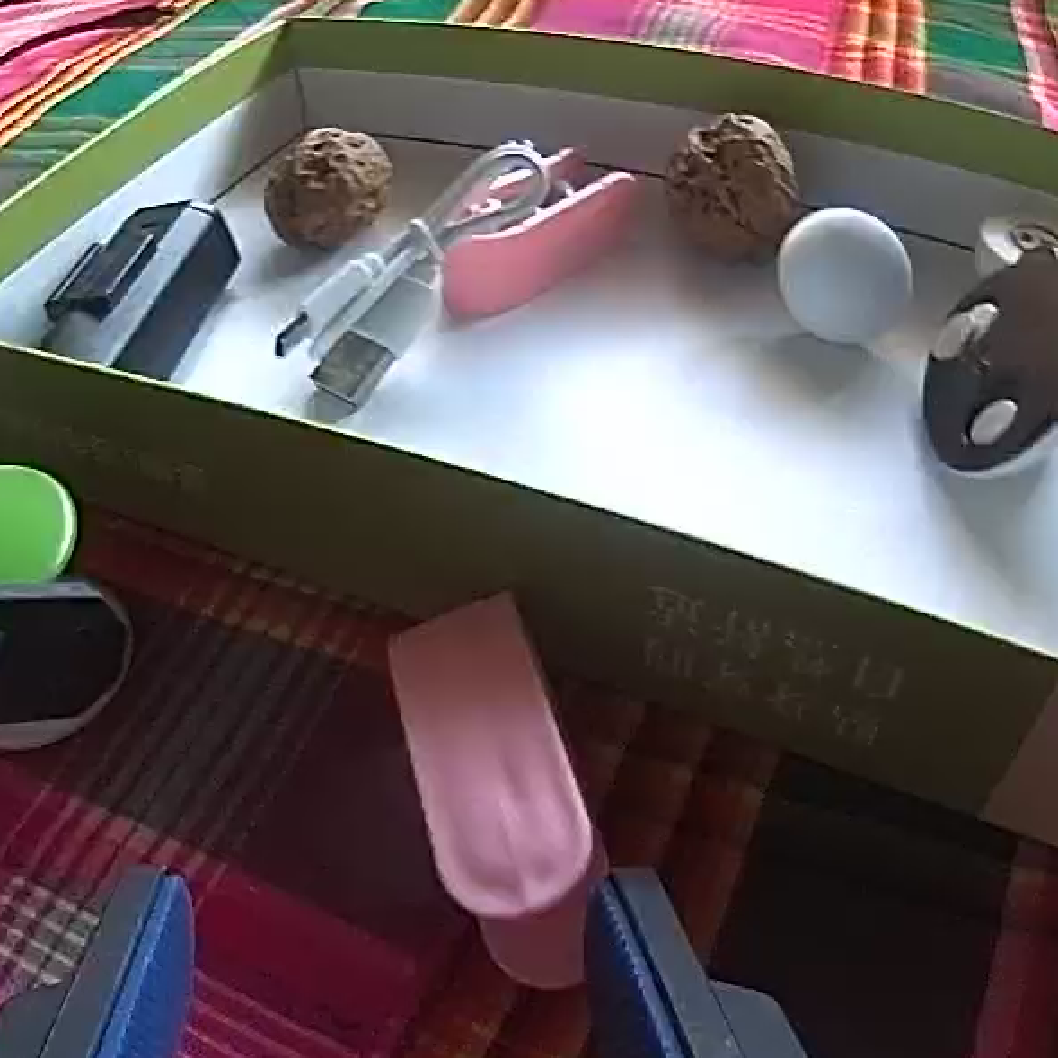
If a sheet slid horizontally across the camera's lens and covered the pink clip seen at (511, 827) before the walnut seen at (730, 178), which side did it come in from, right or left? left
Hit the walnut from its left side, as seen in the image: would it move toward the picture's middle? no
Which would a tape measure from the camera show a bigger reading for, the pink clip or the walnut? the walnut
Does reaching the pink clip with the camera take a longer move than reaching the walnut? no
